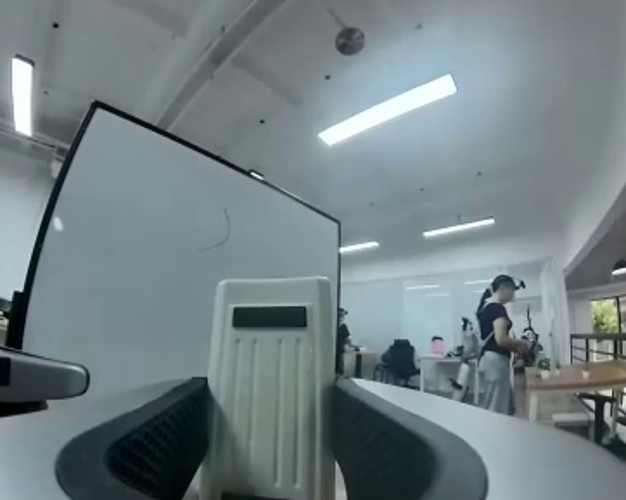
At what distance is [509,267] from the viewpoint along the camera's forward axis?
14.680ft

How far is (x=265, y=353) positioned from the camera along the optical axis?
98 mm

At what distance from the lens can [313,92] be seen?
105.40 inches

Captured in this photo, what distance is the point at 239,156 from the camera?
379.1 cm

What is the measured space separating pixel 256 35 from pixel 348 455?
2763mm

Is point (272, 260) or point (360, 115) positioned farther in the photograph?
point (360, 115)

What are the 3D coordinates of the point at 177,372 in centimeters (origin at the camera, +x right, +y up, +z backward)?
(-37.9, -35.5, -64.2)

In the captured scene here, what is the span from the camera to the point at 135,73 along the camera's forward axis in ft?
6.484

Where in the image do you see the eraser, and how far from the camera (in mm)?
(274,395), 93 mm

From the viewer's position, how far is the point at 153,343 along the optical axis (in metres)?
0.608

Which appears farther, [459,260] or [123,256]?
[459,260]

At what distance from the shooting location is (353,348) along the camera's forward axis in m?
5.379

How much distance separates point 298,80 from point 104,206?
261.6cm

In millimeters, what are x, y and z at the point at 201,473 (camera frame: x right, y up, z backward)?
(-40, -87, -76)

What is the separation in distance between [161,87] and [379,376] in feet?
19.840

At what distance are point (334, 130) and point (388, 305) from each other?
438.1cm

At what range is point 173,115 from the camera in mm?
2566

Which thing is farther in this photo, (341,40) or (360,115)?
(360,115)
